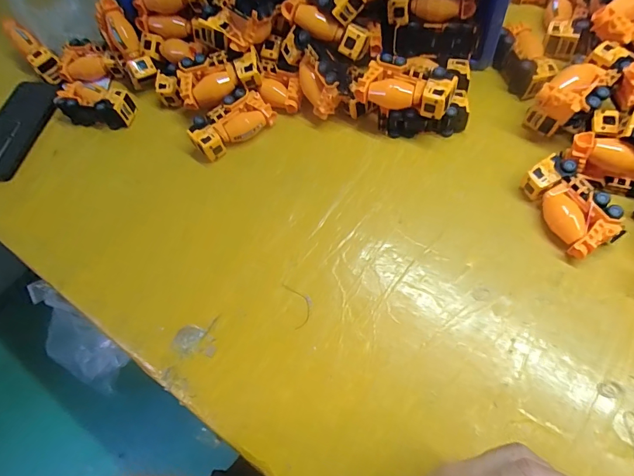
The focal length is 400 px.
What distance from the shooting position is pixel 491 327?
1.242ft

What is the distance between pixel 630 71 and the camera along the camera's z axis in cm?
39.3

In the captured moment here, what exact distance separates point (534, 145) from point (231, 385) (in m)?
0.430

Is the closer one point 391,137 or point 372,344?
point 372,344

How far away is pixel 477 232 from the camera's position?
424 millimetres

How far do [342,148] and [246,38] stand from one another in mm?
171

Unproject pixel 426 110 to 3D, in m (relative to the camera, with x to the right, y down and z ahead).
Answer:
(0.123, -0.142, 0.438)

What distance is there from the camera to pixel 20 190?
21.13 inches

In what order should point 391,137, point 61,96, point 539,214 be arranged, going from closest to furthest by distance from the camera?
point 539,214, point 391,137, point 61,96

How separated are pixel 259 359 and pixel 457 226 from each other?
253 mm

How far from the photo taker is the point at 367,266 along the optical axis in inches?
16.59

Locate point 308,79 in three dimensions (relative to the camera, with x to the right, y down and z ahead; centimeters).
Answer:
(-1.0, -19.6, 48.9)

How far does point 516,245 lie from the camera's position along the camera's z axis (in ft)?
1.342

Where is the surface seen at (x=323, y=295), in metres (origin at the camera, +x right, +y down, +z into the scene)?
(0.007, 0.061, 0.417)

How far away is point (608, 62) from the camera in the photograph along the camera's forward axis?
1.373ft

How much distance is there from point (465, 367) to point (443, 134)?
0.275 m

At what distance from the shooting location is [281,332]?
1.326ft

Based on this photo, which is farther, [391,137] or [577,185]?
[391,137]

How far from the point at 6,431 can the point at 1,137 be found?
4.248ft

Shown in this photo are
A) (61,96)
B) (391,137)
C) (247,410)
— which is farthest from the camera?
(61,96)

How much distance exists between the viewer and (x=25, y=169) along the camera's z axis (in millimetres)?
557

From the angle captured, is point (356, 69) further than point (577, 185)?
Yes

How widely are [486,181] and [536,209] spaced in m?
0.060
